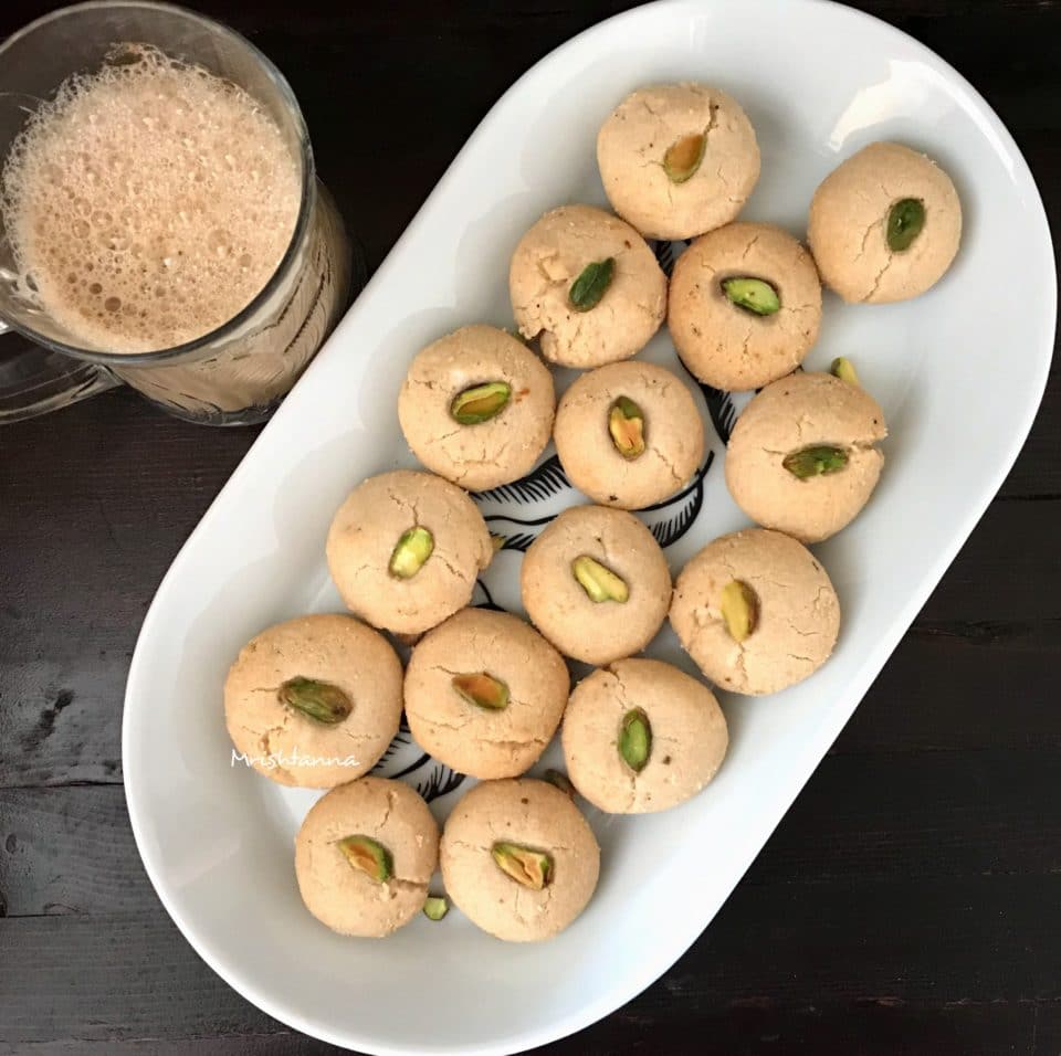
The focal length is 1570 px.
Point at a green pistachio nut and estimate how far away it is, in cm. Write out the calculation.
Position in the image: (315, 699)
Endpoints: (277, 689), (352, 710)
Apparent span = sqrt((352 - 277)^2 + (710 - 689)^2) = 78 px
Real span ≈ 1.7 cm
Depth = focal length * real span / apparent span = 1570 * 1.7 / 78 = 34.2 cm
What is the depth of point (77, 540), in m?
0.39
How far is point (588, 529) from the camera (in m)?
0.35
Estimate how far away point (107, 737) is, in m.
0.39
